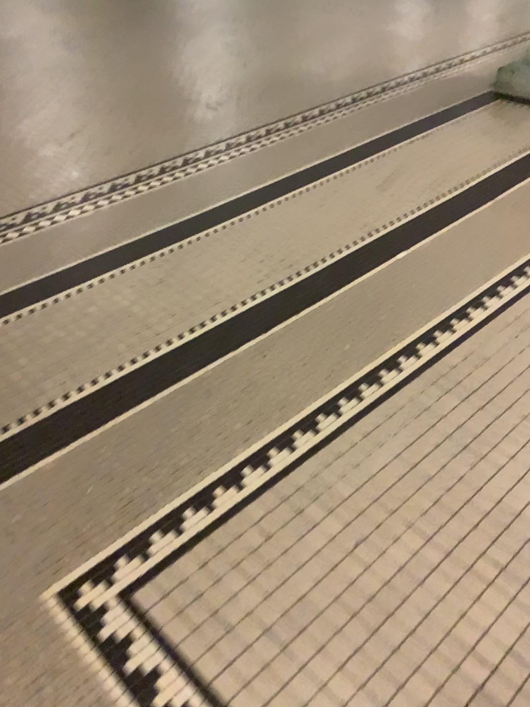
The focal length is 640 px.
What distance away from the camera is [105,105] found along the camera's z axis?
3.55 meters

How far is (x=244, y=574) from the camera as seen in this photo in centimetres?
122

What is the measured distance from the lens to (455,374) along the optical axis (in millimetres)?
1647

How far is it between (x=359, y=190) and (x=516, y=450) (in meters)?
1.43

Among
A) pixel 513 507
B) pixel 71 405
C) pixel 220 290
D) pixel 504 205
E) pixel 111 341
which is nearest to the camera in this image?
pixel 513 507

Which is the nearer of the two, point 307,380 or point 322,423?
point 322,423

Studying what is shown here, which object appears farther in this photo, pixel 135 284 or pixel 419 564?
pixel 135 284

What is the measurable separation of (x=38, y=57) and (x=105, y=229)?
2804 mm

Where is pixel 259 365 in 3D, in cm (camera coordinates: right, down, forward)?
(-1, 3, 171)

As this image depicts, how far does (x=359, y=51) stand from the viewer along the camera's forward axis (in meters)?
4.23

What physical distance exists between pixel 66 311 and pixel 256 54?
120 inches

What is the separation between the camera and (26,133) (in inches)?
127

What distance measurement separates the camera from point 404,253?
2.16 m

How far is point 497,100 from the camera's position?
136 inches

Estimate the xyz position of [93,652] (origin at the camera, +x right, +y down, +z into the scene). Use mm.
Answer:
(-293, 510, 1104)

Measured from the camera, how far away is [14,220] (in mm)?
2444

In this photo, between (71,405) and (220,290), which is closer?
(71,405)

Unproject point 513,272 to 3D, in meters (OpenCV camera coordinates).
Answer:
(0.78, -0.26, 2.02)

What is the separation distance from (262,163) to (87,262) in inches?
40.7

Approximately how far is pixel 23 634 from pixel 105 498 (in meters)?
0.31

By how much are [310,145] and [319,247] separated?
992mm

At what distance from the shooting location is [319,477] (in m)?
1.40

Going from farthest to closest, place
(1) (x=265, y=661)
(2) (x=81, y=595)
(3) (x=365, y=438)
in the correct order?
(3) (x=365, y=438) → (2) (x=81, y=595) → (1) (x=265, y=661)
